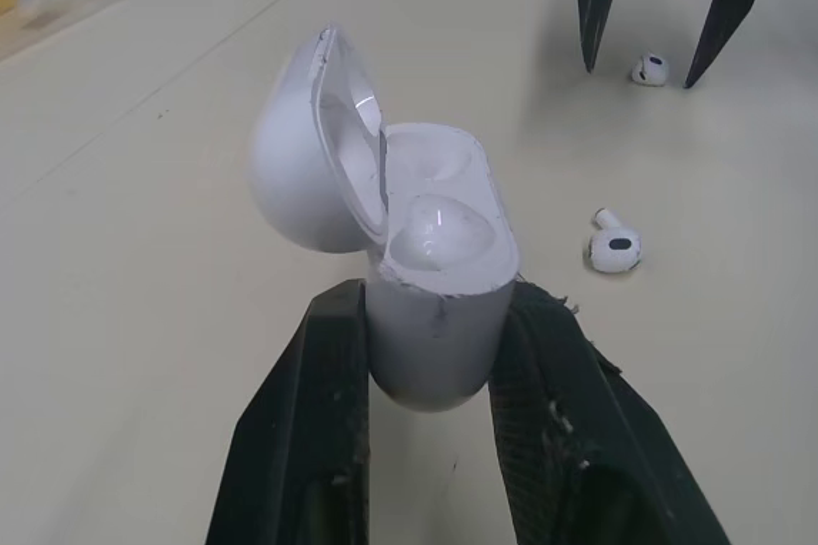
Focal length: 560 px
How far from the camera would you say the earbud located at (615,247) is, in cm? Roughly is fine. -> 19 cm
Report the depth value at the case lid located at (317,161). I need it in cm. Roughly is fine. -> 7 cm
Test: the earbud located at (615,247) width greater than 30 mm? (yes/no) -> no
